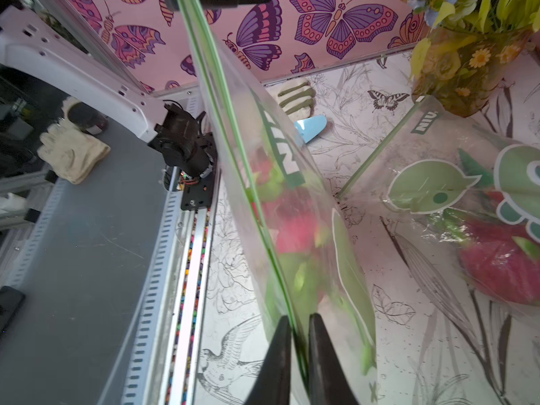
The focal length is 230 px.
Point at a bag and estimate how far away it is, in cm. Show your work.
Position in the image: (499, 198)
Endpoints: (456, 253), (525, 145)
Size in the image = √((525 - 456)² + (253 - 145)²) = 128 px
Physical size ≈ 16.9 cm
Depth = focal length · physical size / size in the image = 230 · 16.9 / 128 = 30.4 cm
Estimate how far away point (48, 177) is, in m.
0.634
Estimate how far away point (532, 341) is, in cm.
29.9
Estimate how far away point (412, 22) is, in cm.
59.7
